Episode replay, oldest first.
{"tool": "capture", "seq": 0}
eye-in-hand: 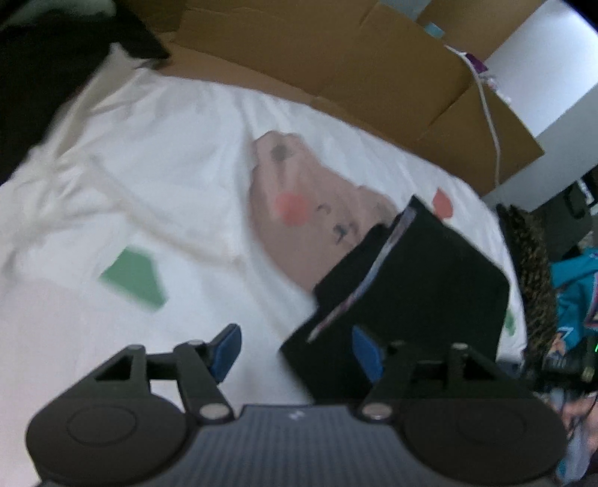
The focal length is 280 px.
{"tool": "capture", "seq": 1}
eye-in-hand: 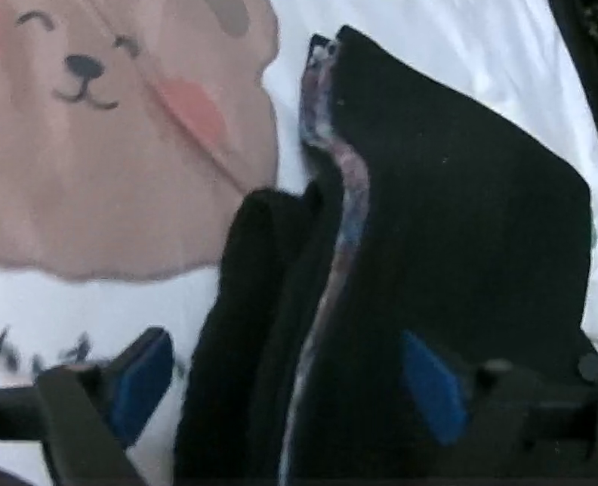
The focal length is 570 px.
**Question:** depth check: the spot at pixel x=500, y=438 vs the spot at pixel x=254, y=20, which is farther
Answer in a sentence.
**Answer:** Of the pair the spot at pixel x=500, y=438 and the spot at pixel x=254, y=20, the one farther out is the spot at pixel x=254, y=20.

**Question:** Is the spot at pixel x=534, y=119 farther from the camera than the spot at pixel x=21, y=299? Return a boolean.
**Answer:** true

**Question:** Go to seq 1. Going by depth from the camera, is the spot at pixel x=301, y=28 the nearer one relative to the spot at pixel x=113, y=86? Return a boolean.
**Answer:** false

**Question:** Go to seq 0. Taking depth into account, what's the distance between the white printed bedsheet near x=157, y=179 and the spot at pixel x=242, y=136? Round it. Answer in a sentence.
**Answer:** A string stretched from the white printed bedsheet near x=157, y=179 to the spot at pixel x=242, y=136 would measure 11cm.

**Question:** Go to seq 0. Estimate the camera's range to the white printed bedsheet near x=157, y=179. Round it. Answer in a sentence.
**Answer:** The distance between the lens and the white printed bedsheet near x=157, y=179 is 21cm.

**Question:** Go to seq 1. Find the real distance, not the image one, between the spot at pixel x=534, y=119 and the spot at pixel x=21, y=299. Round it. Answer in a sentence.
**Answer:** Going straight from the spot at pixel x=534, y=119 to the spot at pixel x=21, y=299 covers 36cm.

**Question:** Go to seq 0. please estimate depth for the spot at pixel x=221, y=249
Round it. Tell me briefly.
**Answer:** The scene depth at the spot at pixel x=221, y=249 is 21cm.

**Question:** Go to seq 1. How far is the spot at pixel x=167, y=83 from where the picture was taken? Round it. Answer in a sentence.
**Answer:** The estimated depth of the spot at pixel x=167, y=83 from the camera is 22cm.

